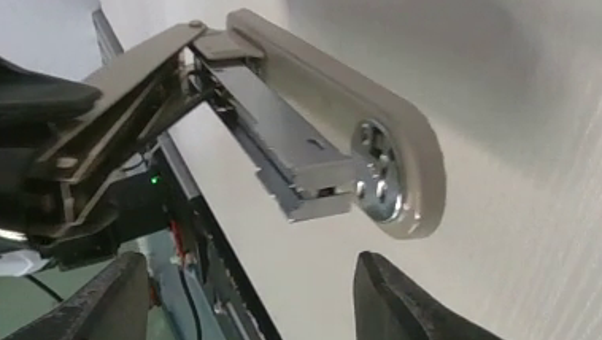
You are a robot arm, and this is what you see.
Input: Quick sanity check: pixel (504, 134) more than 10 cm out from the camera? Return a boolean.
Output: true
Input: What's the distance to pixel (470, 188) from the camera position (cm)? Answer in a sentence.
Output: Seen from the camera, pixel (470, 188) lies at a depth of 20.8 cm.
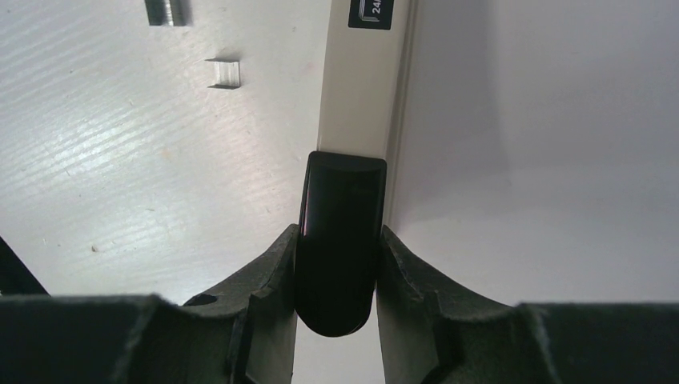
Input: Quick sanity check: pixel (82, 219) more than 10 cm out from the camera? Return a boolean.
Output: true
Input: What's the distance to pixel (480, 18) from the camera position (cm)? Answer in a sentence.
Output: Seen from the camera, pixel (480, 18) lies at a depth of 13.8 cm.
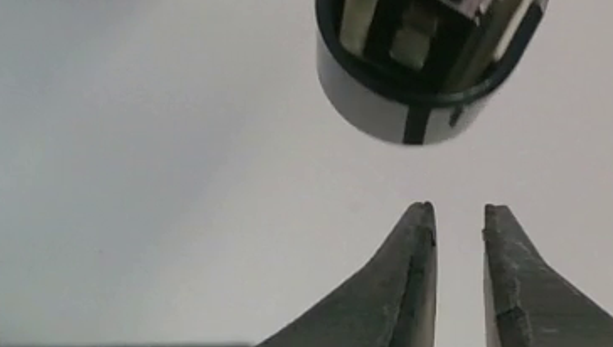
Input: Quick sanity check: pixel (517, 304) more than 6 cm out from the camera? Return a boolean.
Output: true
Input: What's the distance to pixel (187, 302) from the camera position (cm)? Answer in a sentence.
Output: Seen from the camera, pixel (187, 302) lies at a depth of 26.4 cm.
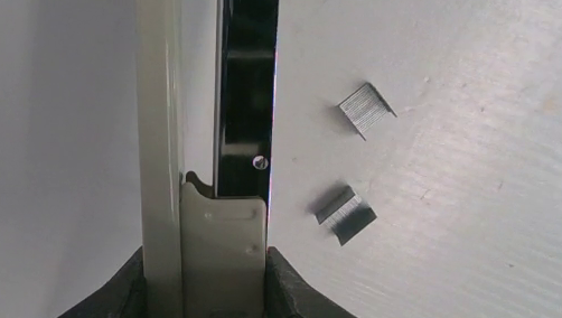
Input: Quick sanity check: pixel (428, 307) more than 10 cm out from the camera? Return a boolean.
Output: true
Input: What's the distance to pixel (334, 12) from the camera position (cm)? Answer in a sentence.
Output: Seen from the camera, pixel (334, 12) lies at a depth of 15.7 cm.
